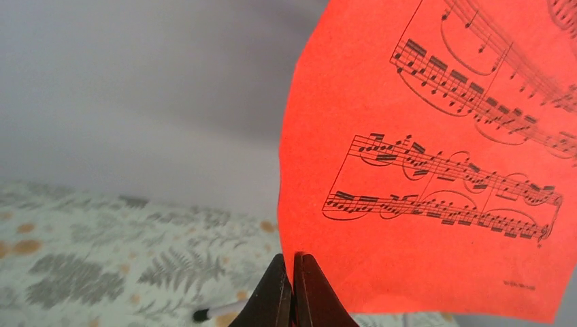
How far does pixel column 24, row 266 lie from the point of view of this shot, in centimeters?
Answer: The z-distance from the camera to pixel column 24, row 266 is 42.7cm.
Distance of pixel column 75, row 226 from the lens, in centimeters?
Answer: Seen from the camera, pixel column 75, row 226 lies at a depth of 50.9cm.
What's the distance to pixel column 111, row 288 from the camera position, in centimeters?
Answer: Looking through the camera, pixel column 111, row 288 is about 45.6cm away.
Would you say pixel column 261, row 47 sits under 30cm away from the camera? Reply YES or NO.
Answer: NO.
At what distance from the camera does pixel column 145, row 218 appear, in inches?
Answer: Pixel column 145, row 218 appears at a camera distance of 23.2in.
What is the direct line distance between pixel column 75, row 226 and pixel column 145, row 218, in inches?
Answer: The actual distance between pixel column 75, row 226 and pixel column 145, row 218 is close to 4.5in.
